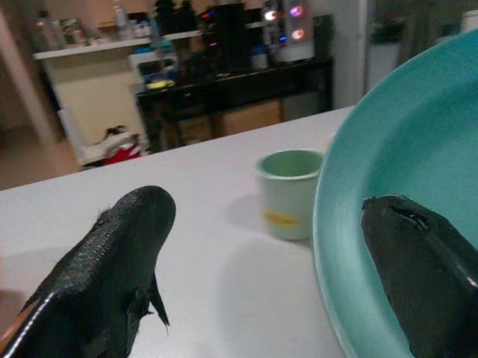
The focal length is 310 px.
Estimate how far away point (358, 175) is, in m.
0.163
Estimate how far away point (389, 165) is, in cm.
16.4
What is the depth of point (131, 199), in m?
0.084
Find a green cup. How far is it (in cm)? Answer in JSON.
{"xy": [290, 192], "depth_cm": 32.3}
